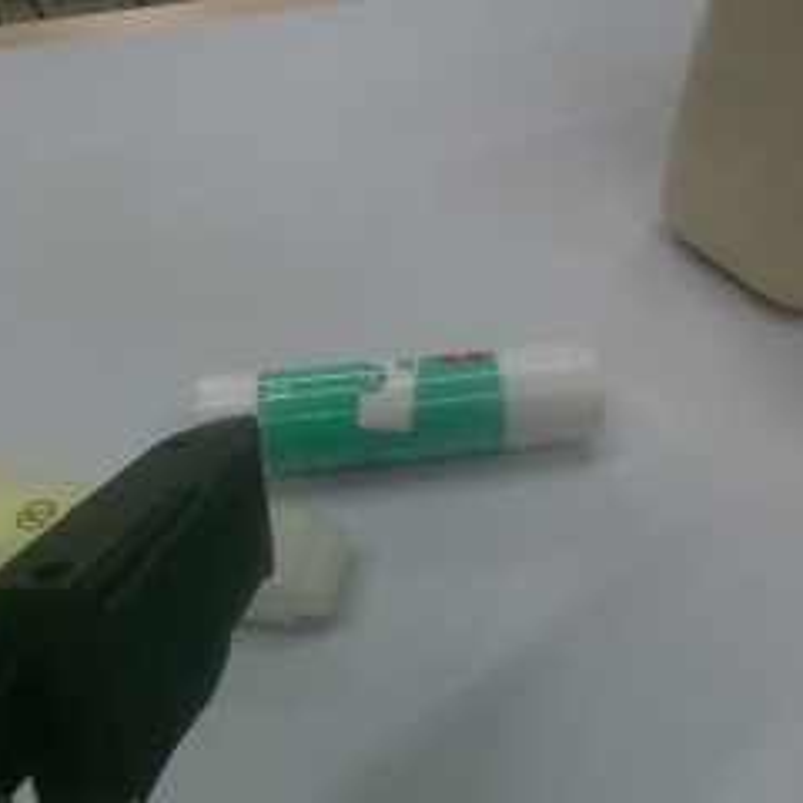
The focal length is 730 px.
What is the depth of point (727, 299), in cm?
24.6
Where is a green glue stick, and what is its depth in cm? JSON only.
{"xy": [409, 409], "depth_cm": 17.1}
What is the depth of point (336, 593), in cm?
16.2
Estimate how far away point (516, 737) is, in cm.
14.4
